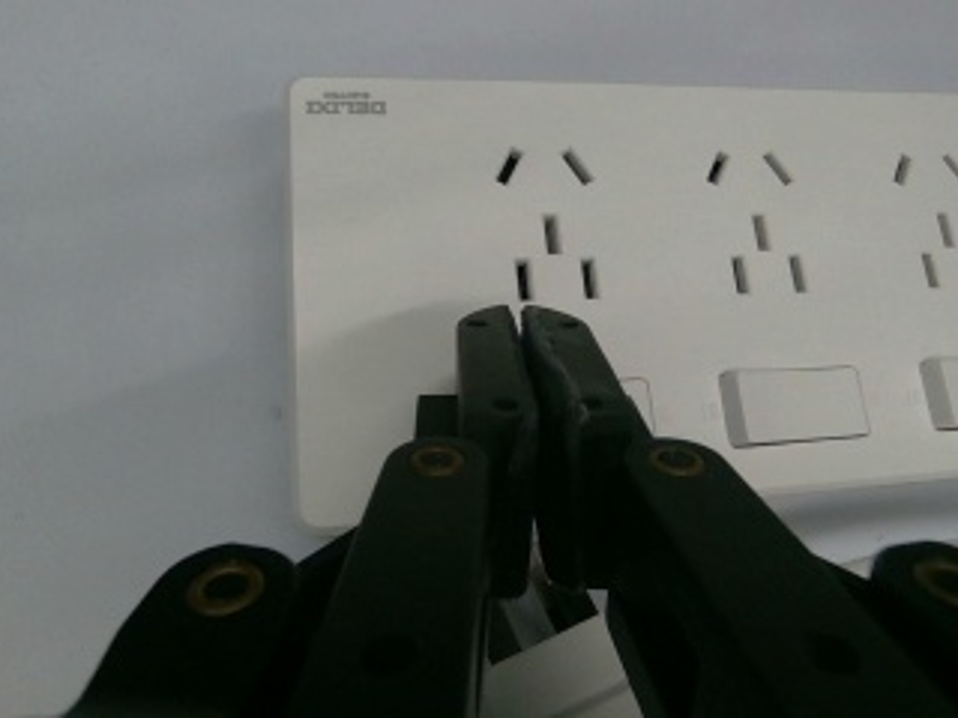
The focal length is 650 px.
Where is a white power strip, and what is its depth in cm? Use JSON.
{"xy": [824, 252], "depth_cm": 13.2}
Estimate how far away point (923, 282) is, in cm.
13.4
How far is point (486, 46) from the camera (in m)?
0.16
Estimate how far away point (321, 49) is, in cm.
15.3
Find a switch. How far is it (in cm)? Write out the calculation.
Pixel: (788, 405)
Opposite edges: (790, 368), (796, 440)
Size in the image = sqrt((796 - 790)^2 + (440 - 368)^2) = 72 px
Physical size ≈ 1.4 cm
Depth = focal length * physical size / size in the image = 650 * 1.4 / 72 = 12.6 cm
